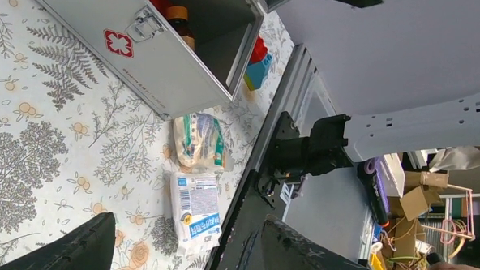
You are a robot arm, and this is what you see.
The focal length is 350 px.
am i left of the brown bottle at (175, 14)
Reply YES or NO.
NO
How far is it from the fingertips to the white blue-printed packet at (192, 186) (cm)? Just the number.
33.6
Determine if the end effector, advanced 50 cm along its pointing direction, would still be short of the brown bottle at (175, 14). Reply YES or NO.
NO
